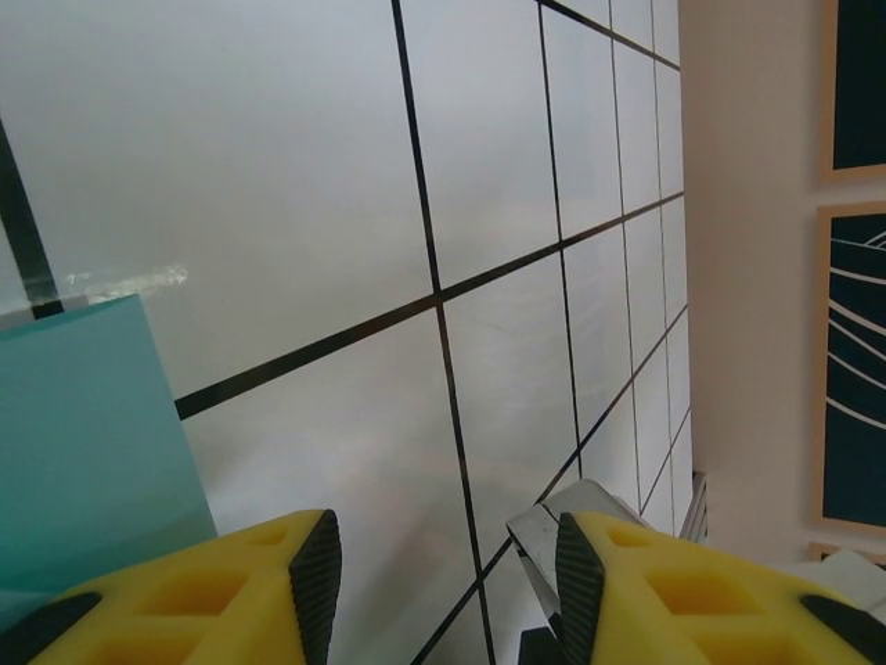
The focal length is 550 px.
Euclidean distance, fingertips → the folded paper at (83, 444)?
=> Roughly 6.0 cm.
